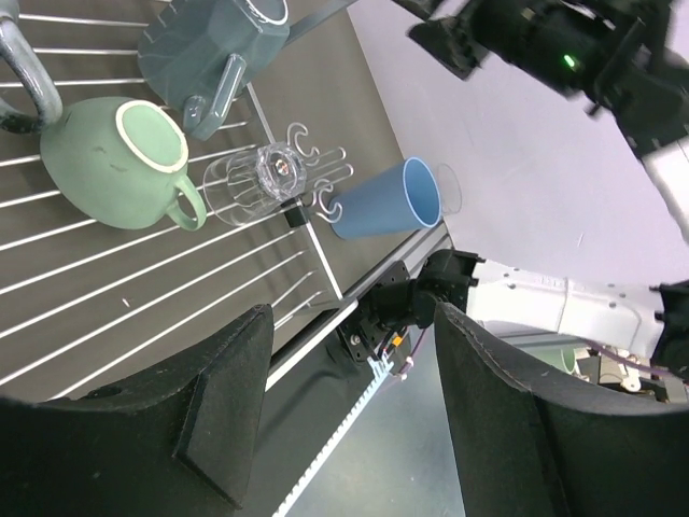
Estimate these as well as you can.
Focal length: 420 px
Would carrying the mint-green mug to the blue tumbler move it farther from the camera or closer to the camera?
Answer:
farther
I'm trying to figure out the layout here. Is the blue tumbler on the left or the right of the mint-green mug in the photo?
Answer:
right
